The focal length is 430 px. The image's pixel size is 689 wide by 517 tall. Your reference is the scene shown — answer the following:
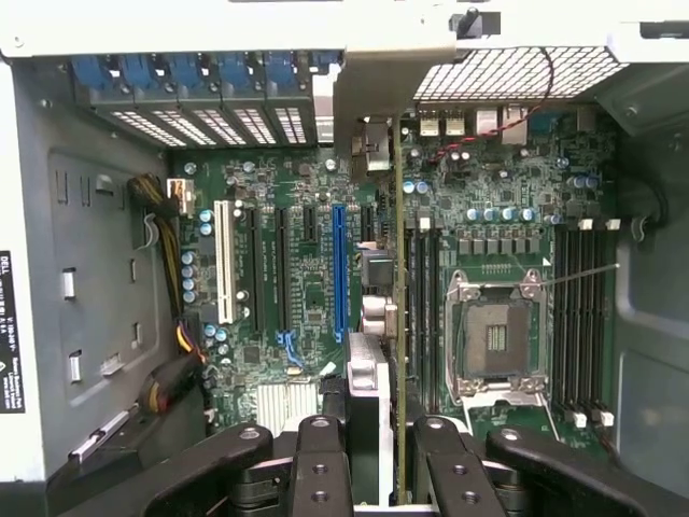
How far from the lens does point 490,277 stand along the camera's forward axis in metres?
0.314

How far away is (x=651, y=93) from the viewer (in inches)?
8.69

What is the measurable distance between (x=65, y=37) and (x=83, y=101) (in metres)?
0.048

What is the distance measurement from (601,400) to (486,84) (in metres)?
0.249

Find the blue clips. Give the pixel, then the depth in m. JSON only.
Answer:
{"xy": [184, 73], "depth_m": 0.183}

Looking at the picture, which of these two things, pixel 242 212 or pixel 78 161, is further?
pixel 242 212

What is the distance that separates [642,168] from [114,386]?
0.358 metres

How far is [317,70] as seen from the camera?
7.65 inches

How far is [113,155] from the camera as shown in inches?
9.09

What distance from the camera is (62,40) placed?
152 millimetres

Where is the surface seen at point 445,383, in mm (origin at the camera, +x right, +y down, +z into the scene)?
(76, 90, 318)

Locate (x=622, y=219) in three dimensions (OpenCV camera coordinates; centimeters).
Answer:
(20.5, -3.3, 30.8)

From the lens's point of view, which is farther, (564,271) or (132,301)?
(564,271)

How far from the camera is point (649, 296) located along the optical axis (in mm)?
288

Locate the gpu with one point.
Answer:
(398, 324)

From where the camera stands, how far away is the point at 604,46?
15.9cm

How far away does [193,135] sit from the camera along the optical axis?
26.2 cm

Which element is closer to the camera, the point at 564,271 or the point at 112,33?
the point at 112,33

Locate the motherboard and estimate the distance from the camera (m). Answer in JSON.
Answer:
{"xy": [313, 303], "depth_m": 0.311}

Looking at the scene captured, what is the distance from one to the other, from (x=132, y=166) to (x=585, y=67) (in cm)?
25.8
